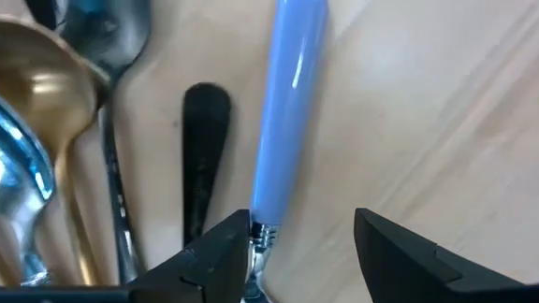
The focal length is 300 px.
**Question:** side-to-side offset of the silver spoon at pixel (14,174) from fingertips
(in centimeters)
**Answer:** Something like 9.9 cm to the left.

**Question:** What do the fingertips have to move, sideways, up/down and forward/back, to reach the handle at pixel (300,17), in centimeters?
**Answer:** Move the gripper 0.2 cm to the left, 6.9 cm up and 1.2 cm forward.

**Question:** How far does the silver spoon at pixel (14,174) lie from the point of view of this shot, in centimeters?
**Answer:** Approximately 10.2 cm.

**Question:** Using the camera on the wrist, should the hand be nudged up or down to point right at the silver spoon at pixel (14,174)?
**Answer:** Shift up.

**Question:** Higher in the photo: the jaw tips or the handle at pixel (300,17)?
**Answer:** The handle at pixel (300,17) is higher in the photo.

